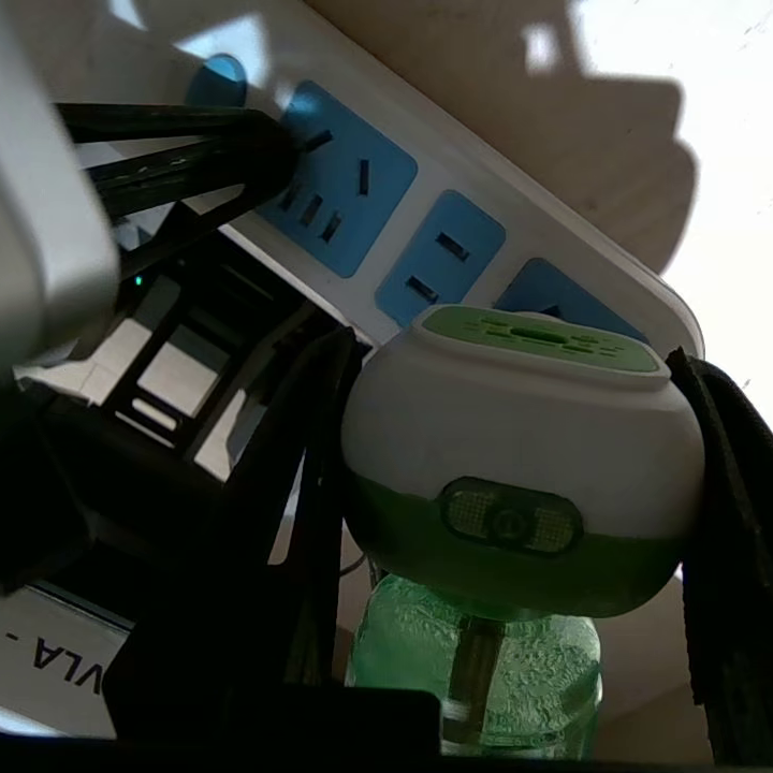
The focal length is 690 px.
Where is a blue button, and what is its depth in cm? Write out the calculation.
Pixel: (222, 74)
Edges: (192, 79), (247, 81)
Apparent size = √((247 - 192)² + (81 - 79)²) = 55 px
Physical size ≈ 1.7 cm
Distance = focal length × physical size / apparent size = 690 × 1.7 / 55 = 21.3 cm
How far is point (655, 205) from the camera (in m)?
0.222
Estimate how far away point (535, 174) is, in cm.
22.1
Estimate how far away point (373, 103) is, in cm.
20.5
